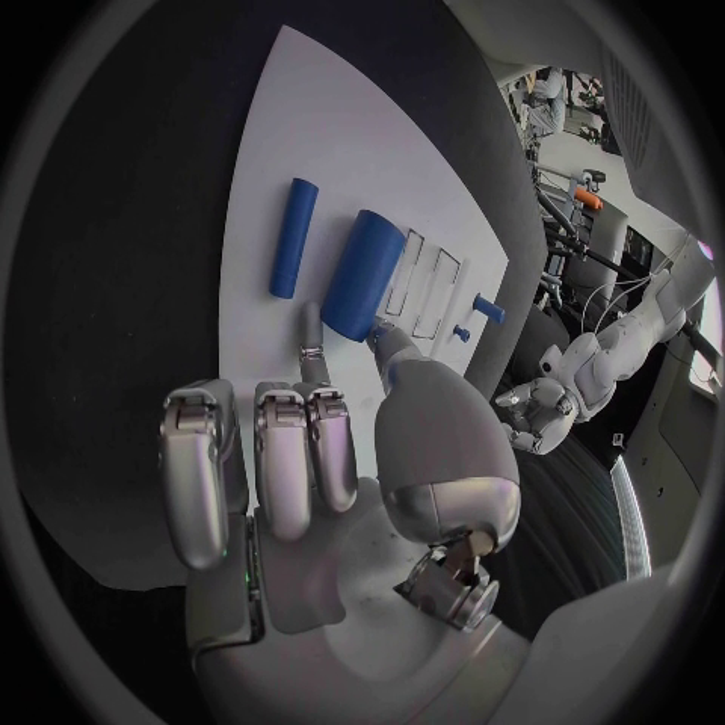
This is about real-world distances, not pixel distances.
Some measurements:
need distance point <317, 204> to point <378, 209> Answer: 4.5 cm
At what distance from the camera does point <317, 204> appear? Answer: 10.5 cm
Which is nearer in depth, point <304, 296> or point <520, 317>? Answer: Point <304, 296>
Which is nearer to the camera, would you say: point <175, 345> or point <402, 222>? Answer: Point <175, 345>
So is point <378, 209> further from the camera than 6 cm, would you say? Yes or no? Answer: Yes
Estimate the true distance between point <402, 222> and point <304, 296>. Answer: 8.8 cm
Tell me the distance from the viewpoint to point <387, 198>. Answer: 12.6 cm
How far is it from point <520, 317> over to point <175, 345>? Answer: 74.7 cm
